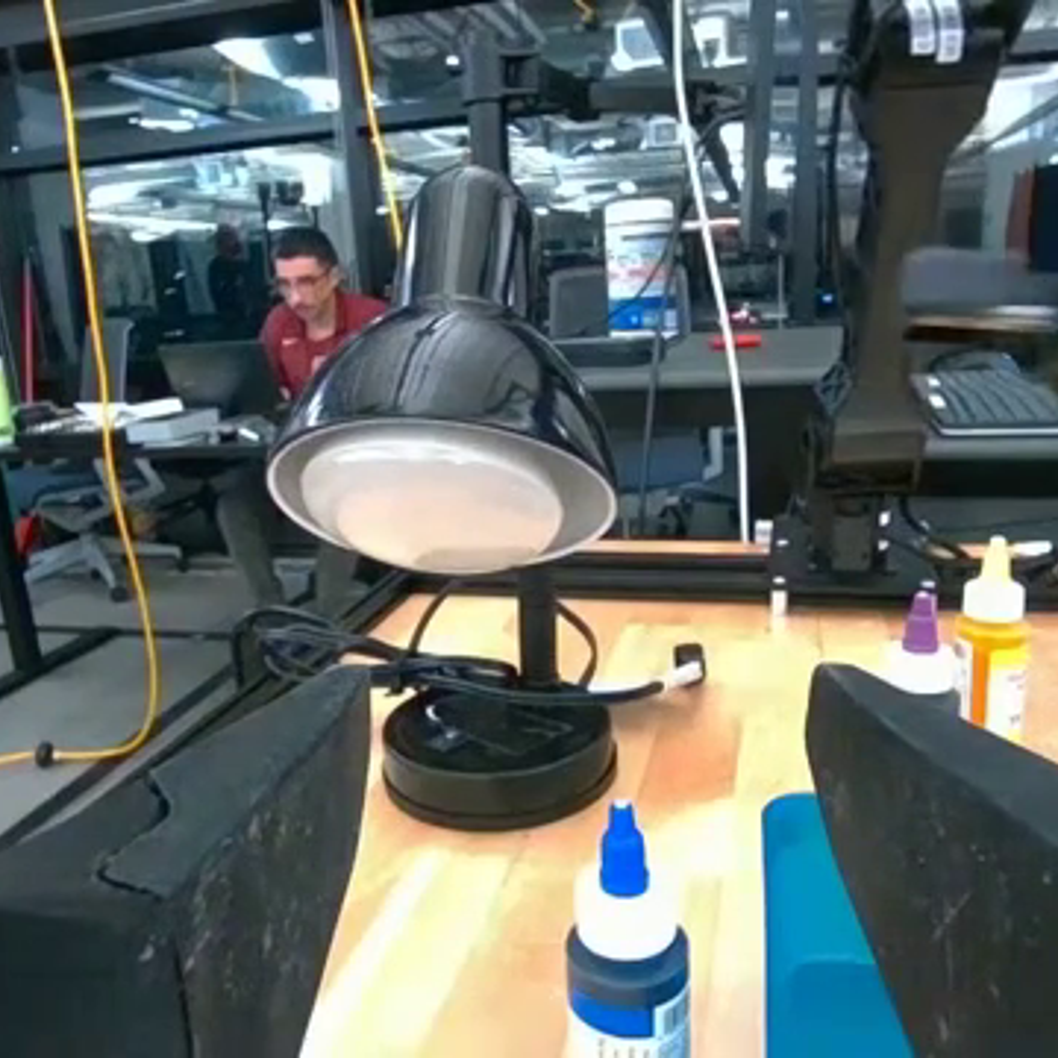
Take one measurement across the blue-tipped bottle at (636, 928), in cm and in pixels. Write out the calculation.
Real size ≈ 3.0 cm
Opposite edges: (571, 928), (680, 928)
Apparent size = 680 - 571 = 109 px
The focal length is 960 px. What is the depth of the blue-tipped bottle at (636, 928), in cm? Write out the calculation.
Distance = focal length * real size / apparent size = 960 * 3.0 / 109 = 26.4 cm
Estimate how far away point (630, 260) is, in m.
2.320
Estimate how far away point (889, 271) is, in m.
0.611
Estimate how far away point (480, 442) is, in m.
0.336
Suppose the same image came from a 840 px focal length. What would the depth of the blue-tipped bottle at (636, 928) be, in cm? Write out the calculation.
Distance = focal length * real size / apparent size = 840 * 3.0 / 109 = 23.1 cm
